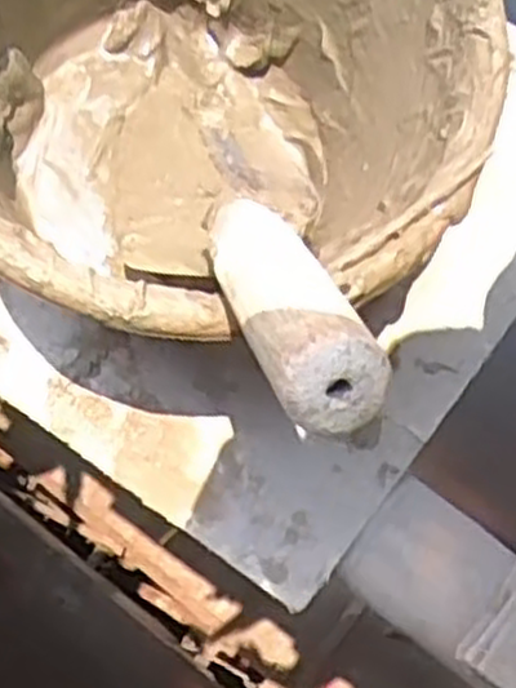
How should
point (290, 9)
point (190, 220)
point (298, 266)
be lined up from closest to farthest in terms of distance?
point (298, 266) < point (190, 220) < point (290, 9)

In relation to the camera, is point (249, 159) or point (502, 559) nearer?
point (249, 159)

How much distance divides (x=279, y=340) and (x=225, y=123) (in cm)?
24.3

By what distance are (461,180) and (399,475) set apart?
187mm

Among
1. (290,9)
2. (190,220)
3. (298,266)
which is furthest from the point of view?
(290,9)

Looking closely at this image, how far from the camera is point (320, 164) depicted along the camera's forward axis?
0.530 meters

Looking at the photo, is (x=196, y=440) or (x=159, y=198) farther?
(x=196, y=440)

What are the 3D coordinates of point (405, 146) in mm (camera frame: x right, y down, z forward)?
(65, -87, 444)

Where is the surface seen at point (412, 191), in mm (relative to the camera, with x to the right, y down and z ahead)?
(62, -61, 405)

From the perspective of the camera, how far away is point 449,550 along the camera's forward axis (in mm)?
523

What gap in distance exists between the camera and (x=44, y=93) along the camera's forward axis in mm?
517

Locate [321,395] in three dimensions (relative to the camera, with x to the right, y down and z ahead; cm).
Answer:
(1.8, 1.5, 27.7)

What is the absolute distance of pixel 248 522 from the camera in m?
0.515

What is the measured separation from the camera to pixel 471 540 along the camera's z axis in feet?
1.746

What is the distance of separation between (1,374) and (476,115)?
0.285 meters

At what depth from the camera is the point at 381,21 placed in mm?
465

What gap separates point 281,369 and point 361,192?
21.0 cm

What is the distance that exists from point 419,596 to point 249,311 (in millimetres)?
268

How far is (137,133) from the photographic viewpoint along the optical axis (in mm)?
515

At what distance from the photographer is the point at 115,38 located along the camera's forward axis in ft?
1.716

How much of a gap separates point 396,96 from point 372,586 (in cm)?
24.8

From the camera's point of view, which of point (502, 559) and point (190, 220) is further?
point (502, 559)

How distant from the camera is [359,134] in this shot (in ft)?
1.603
